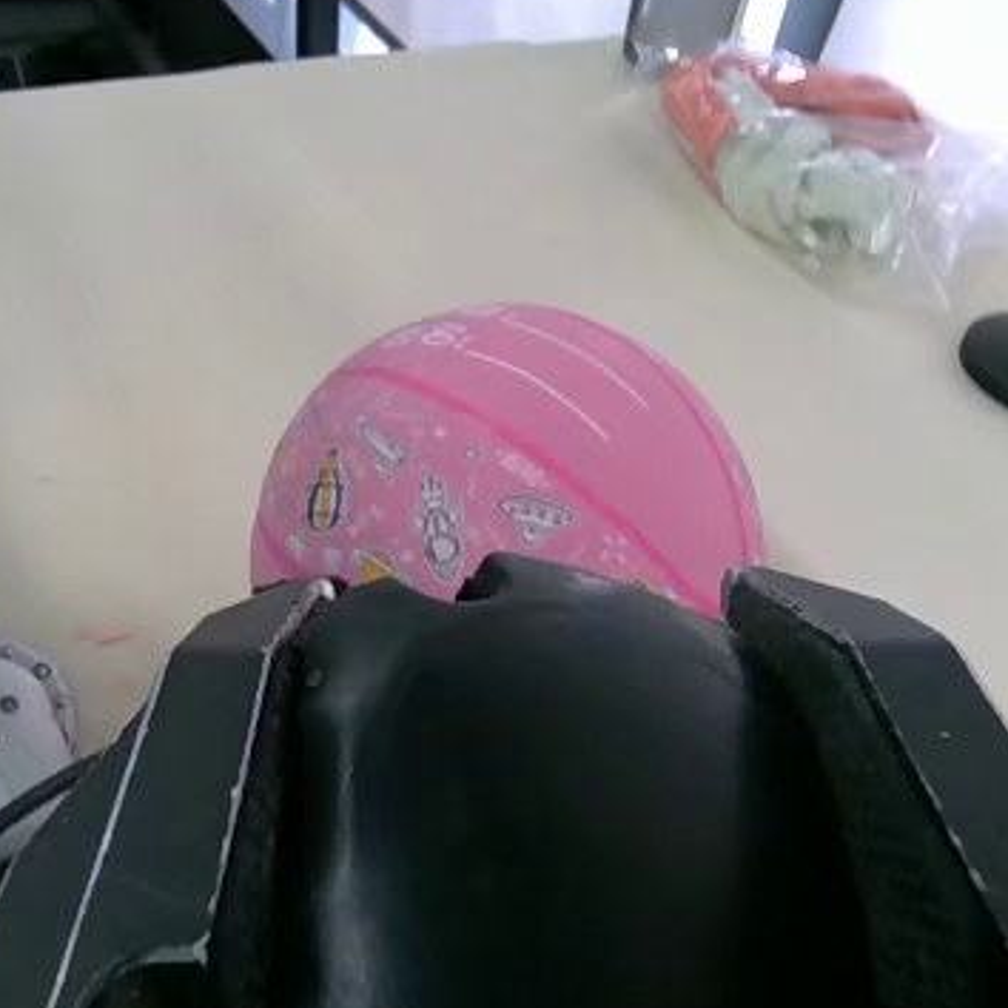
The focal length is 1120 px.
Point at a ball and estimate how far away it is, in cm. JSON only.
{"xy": [519, 428], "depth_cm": 32.9}
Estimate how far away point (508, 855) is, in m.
0.07
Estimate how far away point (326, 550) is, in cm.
33.8
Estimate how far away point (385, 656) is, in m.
0.08
